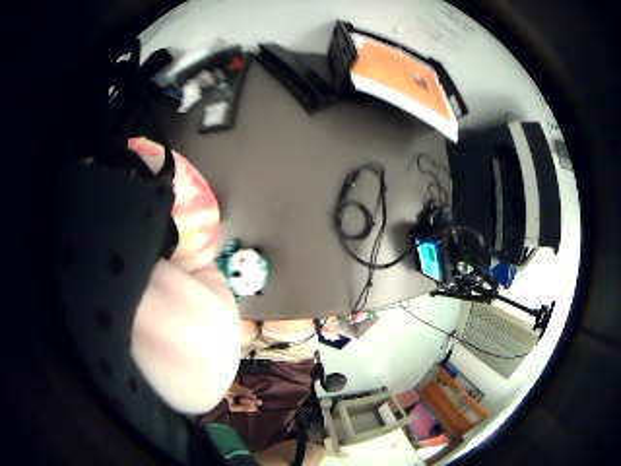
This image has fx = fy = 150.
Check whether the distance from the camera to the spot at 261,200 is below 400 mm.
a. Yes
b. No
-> a. Yes
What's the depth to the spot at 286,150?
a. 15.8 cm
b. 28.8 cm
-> b. 28.8 cm
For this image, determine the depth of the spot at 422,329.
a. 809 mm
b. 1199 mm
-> b. 1199 mm
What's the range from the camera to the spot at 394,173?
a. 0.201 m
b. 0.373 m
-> b. 0.373 m
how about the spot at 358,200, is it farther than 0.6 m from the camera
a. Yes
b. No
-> b. No
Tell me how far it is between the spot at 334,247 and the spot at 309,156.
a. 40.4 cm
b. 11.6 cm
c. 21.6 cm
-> c. 21.6 cm
